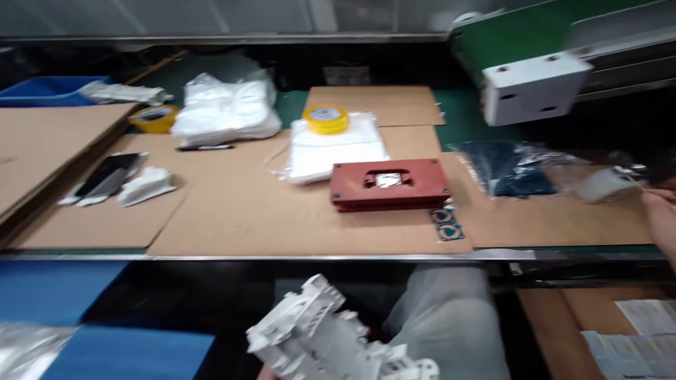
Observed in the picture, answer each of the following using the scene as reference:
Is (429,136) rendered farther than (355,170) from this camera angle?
Yes

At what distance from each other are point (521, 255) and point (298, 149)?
53.6 cm

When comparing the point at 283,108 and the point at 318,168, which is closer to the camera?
the point at 318,168

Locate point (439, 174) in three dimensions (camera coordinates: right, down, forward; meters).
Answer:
(0.185, -0.038, 0.378)

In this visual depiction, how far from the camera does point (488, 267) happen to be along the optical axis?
844 mm

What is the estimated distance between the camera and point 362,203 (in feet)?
1.271

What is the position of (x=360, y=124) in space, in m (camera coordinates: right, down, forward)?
(0.061, -0.233, 0.590)

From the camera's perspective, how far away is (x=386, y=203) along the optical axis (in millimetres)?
379

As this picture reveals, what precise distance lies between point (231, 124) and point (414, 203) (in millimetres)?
494

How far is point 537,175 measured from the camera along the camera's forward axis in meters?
0.388

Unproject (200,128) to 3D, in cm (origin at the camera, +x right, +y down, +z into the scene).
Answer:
(-31.2, -19.2, 59.3)

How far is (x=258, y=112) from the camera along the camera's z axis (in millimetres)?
593

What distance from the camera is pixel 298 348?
0.196m

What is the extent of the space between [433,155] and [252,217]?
418 millimetres

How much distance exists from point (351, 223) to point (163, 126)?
2.168ft

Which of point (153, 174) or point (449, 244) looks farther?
point (153, 174)

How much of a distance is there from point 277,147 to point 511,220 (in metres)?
0.546

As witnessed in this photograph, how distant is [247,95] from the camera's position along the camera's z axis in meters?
0.646

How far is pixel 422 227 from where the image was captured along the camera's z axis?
14.79 inches

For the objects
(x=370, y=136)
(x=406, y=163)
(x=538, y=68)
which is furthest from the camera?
(x=370, y=136)

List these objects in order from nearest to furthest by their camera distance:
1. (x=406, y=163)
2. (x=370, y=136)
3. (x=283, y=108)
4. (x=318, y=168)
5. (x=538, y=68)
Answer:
(x=538, y=68), (x=406, y=163), (x=318, y=168), (x=370, y=136), (x=283, y=108)

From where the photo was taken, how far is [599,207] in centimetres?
32.5

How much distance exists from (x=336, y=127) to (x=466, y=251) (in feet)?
1.585
